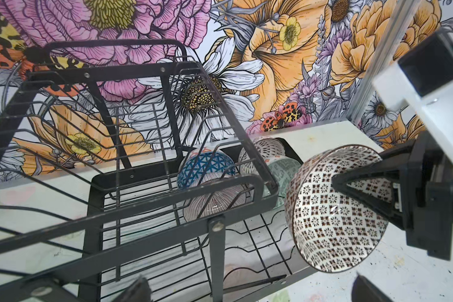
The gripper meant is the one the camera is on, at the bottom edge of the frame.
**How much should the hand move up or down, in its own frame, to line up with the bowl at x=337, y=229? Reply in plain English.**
The TCP, moving up or down in the gripper frame to center on the bowl at x=337, y=229, needs to go 6.7 centimeters down.

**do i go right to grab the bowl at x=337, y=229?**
yes

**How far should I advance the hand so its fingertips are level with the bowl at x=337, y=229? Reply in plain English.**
The gripper's remaining advance to be level with the bowl at x=337, y=229 is 11.5 centimeters.

